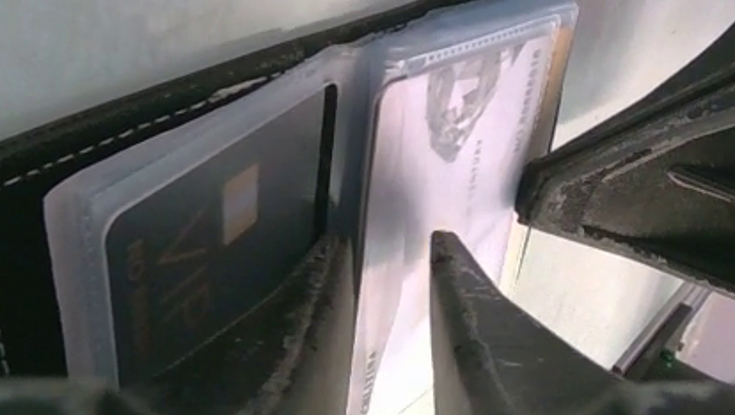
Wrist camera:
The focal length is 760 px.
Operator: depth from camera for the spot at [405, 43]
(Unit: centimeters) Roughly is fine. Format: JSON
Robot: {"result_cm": 13}
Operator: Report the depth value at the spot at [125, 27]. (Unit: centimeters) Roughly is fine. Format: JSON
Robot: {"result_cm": 10}
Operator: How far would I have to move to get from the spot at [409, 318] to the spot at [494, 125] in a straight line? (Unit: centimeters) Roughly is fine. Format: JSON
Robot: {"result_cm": 5}
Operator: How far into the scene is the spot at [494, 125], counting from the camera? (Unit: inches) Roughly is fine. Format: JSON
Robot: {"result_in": 6}
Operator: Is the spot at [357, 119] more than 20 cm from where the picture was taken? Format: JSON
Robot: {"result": false}
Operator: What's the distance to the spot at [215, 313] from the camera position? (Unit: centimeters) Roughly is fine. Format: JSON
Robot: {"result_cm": 12}
